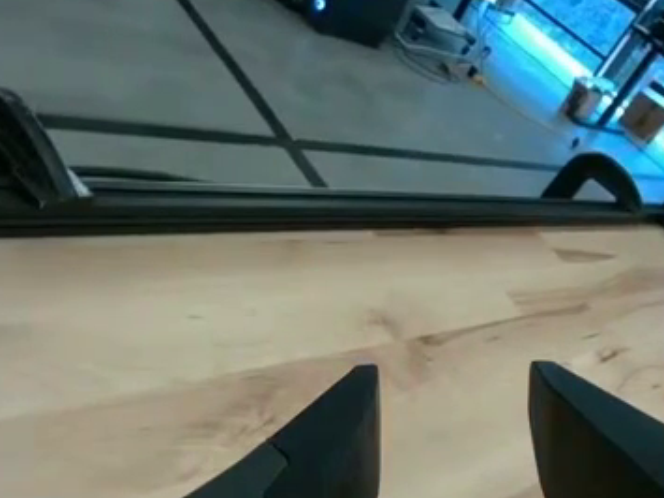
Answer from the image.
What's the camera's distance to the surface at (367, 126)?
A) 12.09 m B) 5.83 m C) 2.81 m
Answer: C) 2.81 m
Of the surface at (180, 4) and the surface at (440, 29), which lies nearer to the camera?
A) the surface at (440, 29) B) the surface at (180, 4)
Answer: B) the surface at (180, 4)
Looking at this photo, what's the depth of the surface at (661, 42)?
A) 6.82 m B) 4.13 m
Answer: B) 4.13 m
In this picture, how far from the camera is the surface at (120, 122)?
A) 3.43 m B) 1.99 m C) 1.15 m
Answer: B) 1.99 m
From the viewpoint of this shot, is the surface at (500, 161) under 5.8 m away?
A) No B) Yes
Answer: B) Yes
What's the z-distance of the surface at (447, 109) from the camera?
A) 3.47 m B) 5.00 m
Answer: A) 3.47 m
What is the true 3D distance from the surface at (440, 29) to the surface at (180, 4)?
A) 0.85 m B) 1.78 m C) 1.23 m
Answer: B) 1.78 m
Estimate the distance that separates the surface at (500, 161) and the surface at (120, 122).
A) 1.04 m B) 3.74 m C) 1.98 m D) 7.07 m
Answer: C) 1.98 m
